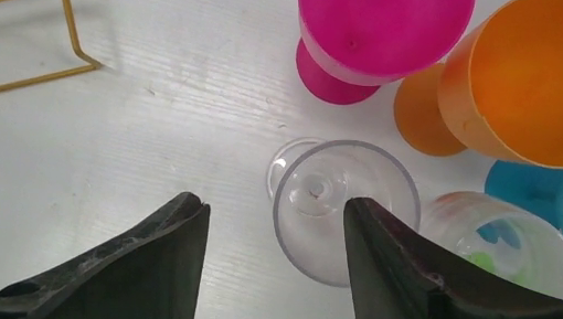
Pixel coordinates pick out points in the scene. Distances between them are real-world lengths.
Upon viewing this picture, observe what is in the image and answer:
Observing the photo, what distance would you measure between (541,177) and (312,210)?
0.26m

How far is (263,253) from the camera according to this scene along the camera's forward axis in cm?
38.3

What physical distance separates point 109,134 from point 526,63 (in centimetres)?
30.4

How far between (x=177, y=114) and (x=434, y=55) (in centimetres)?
22.2

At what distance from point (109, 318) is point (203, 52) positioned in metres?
0.34

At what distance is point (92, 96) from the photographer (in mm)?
380

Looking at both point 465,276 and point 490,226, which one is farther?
point 490,226

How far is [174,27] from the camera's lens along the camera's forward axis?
1.248 feet

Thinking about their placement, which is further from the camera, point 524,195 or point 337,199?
point 524,195

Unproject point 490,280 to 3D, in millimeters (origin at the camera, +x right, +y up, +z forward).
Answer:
(36, -21, 82)

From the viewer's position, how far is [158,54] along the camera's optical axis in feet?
1.25

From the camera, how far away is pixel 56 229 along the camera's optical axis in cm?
38.1

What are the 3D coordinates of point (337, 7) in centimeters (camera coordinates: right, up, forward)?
(3.4, 9.3, 28.8)

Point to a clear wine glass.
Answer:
(337, 209)

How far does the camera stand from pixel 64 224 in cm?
38.1

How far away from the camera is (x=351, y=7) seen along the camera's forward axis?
0.30 metres

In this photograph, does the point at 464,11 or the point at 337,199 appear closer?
the point at 337,199

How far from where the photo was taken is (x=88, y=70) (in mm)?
377
